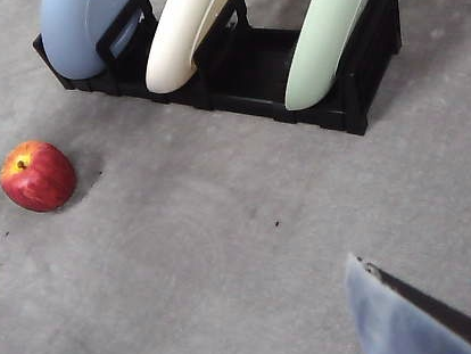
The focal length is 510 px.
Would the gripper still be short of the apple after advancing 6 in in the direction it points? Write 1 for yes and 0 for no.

1

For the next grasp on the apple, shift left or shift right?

left

